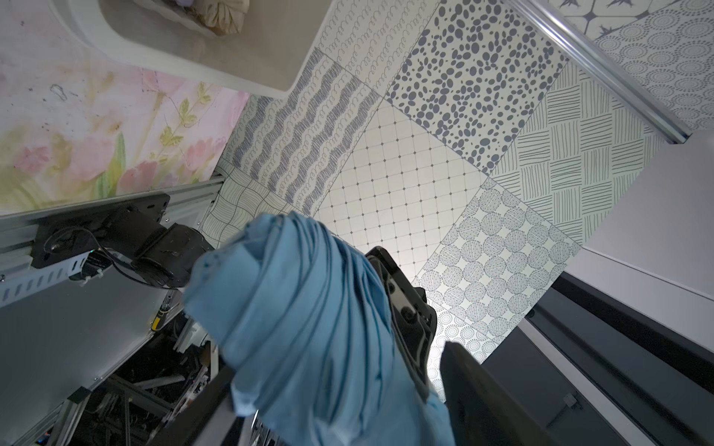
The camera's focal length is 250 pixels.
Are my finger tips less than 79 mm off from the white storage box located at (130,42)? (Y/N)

N

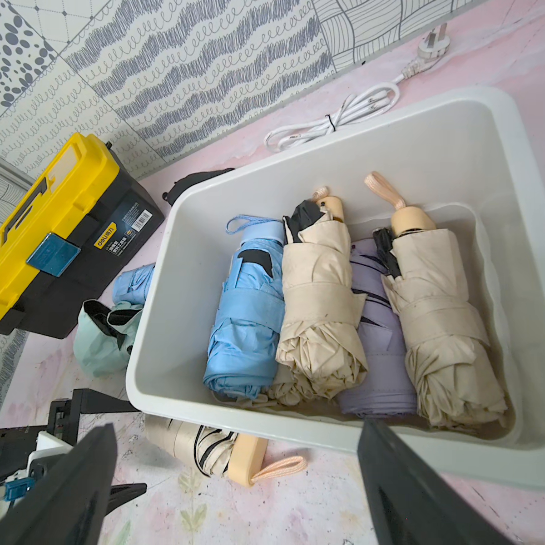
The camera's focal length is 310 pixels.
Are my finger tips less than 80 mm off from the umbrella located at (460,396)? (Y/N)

N

